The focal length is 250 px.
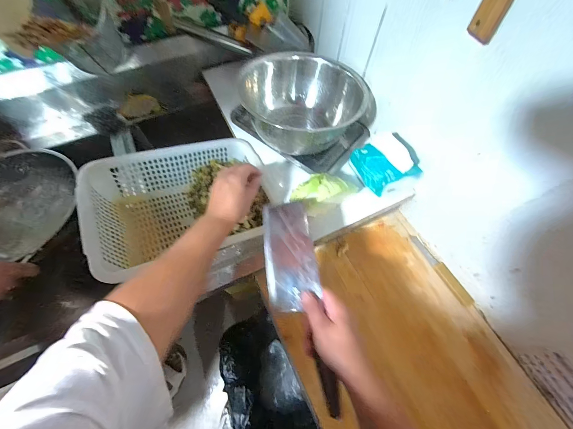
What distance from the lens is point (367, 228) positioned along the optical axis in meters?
0.598

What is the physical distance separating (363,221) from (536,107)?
309 mm

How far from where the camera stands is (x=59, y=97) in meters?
0.638

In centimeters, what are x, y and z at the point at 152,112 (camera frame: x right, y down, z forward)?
(-37.0, -28.2, 69.1)

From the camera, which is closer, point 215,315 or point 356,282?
point 356,282

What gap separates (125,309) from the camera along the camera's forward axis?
247mm

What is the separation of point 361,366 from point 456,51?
1.536 ft

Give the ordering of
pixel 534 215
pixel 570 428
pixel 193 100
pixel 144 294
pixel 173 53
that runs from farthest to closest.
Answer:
pixel 193 100
pixel 173 53
pixel 570 428
pixel 534 215
pixel 144 294

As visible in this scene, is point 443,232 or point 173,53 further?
point 173,53

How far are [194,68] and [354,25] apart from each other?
451 mm

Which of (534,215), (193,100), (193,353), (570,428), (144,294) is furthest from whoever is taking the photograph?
(193,353)

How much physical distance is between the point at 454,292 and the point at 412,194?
0.739ft

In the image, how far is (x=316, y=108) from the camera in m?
0.608

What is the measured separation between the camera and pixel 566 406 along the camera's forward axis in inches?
17.09

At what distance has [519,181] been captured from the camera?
0.360 metres

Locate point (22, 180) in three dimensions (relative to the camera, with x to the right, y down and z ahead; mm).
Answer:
(-664, -86, 630)

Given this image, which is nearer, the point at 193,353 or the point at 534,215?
the point at 534,215

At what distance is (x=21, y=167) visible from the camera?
2.077 ft

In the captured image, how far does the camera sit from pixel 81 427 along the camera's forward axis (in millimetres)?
168

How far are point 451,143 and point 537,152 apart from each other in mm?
128

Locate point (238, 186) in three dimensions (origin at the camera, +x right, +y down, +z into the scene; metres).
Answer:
(-0.077, -0.045, 0.406)

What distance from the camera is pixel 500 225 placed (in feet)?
1.349

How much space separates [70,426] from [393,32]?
2.129 feet
